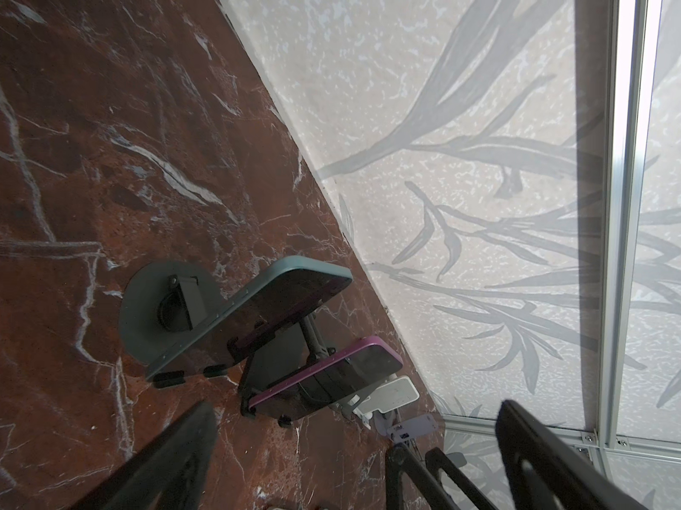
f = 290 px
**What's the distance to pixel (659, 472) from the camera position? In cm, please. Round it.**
Estimated at 60 cm.

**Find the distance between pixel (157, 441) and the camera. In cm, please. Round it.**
Approximately 8 cm.

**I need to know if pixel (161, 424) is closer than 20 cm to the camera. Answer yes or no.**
no

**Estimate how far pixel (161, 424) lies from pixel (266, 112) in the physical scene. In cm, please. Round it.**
I get 34 cm.

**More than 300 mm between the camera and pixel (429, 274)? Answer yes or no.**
yes

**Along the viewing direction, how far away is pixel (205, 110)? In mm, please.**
Looks like 312 mm.

